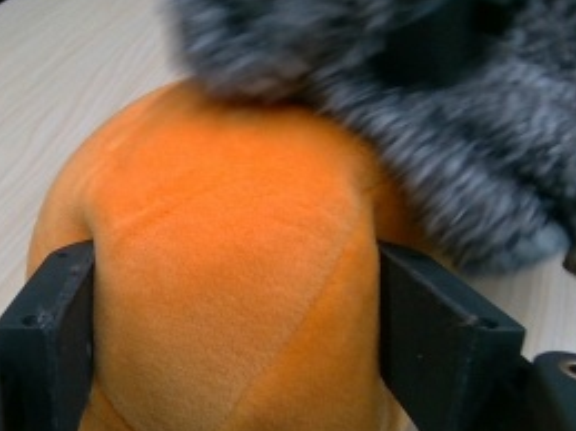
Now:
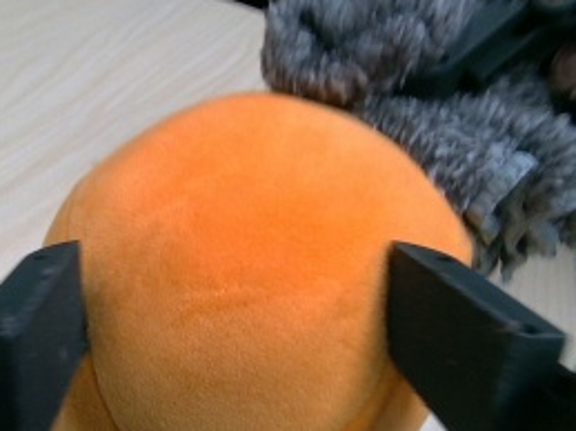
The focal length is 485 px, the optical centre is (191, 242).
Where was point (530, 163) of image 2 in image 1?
moved
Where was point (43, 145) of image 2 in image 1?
hidden
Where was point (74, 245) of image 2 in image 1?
on the gripper
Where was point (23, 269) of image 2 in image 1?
on the gripper
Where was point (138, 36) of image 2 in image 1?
[141, 60]
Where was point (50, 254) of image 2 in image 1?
on the gripper
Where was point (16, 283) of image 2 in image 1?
on the gripper
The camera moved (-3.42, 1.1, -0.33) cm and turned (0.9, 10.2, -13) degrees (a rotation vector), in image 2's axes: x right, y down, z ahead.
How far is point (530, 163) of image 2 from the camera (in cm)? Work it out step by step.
Same point in image 1: it moved, so can't triangulate
Depth by eye ≈ 13.0 cm
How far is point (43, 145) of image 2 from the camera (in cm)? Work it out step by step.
Same point in image 1: hidden, so can't triangulate
Depth by eye ≈ 28.2 cm
